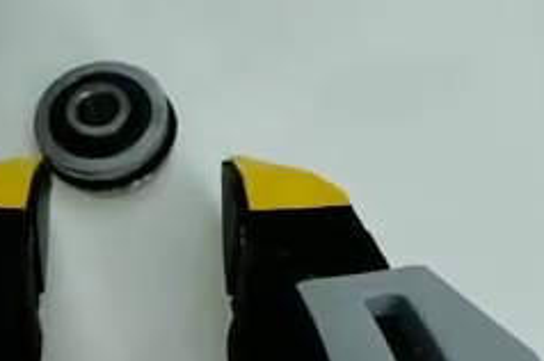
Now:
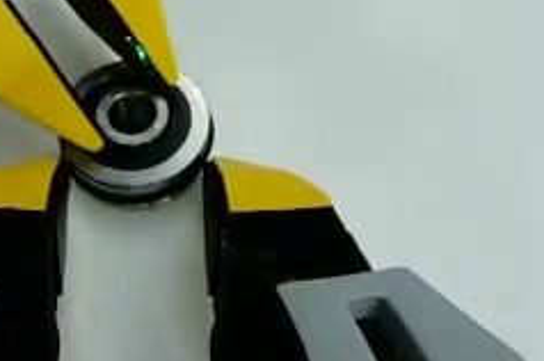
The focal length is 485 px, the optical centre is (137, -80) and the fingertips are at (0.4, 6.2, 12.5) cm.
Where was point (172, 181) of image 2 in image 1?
[140, 166]
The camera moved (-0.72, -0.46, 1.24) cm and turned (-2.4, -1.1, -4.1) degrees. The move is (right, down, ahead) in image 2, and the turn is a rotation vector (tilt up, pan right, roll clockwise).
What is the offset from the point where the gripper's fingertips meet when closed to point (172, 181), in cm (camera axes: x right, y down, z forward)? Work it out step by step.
Same point in image 1: (140, 166)
Lens distortion: too large to triangulate
Estimated depth ~ 11.1 cm
Right of the camera ~ 0.9 cm
Down from the camera ~ 6.7 cm
From the fingertips = (right, down, depth) - fingertips = (0.9, 6.7, 11.1) - (0.4, 6.2, 12.5) = (0.5, 0.5, -1.4) cm
Would the fingertips close on that exact spot? yes
